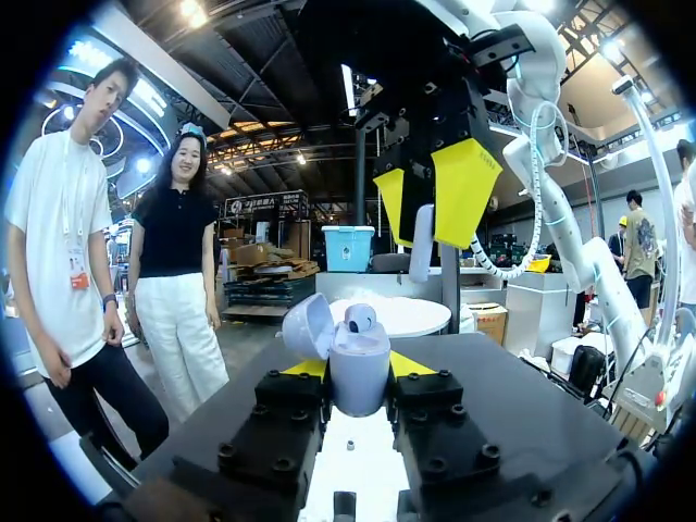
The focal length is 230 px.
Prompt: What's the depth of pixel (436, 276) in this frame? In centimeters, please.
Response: About 145.0 cm.

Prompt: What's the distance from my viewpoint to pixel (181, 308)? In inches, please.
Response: Estimated at 24.7 in.

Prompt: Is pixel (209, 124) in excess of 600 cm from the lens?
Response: No.

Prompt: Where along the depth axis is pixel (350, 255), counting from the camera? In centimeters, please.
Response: 155.9 cm or so.

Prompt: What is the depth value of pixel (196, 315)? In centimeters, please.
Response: 67.2 cm or so.

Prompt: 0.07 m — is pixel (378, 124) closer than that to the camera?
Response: No.

